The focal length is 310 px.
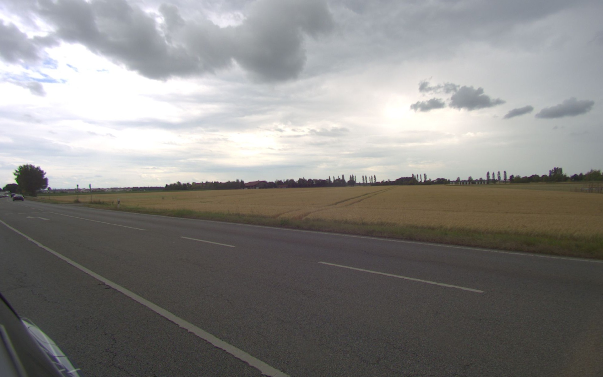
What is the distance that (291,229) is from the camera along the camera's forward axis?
41.7 feet

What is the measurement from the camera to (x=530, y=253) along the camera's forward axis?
7411 mm

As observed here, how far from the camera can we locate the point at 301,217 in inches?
773

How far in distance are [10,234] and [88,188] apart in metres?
35.9

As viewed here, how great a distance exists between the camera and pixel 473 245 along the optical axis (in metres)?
8.43

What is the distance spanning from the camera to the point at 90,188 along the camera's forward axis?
43.1 metres

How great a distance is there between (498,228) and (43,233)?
674 inches

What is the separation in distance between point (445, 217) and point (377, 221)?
3.61 metres

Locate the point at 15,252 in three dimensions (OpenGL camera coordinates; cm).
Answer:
(-718, -162, -799)

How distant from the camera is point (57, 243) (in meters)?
9.60

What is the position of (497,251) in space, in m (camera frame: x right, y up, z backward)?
(4.88, -1.52, -7.62)

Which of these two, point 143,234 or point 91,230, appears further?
point 91,230

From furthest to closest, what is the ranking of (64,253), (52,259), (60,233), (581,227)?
1. (60,233)
2. (581,227)
3. (64,253)
4. (52,259)

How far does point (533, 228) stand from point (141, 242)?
1305 centimetres

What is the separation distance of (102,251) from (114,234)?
3.79 m

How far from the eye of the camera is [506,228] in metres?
11.3

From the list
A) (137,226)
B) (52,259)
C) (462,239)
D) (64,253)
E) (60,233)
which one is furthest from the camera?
(137,226)

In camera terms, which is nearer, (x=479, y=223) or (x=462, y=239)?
(x=462, y=239)

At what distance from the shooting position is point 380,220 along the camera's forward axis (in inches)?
596

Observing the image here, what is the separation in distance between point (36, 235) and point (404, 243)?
12.8 m

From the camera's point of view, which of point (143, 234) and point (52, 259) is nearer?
point (52, 259)

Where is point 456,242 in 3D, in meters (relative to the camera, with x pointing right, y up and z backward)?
(4.46, -1.48, -8.77)

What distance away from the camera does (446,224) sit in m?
12.8
